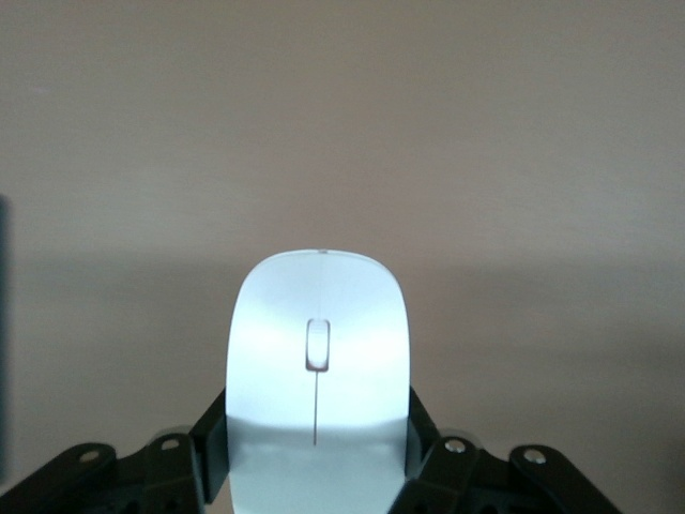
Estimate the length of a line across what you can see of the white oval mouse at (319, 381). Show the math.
Actual size ≈ 5.4 cm
Endpoints: (227, 381), (408, 381)
Size in pixels = 408 - 227 = 181 px
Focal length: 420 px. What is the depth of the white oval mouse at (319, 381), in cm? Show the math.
Depth = focal length * actual size / size in pixels = 420 * 5.4 / 181 = 12.5 cm
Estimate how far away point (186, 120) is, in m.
0.271
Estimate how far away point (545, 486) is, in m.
0.096
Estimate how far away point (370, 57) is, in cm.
26.4
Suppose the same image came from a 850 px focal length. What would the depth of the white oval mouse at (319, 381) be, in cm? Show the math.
Depth = focal length * actual size / size in pixels = 850 * 5.4 / 181 = 25.4 cm
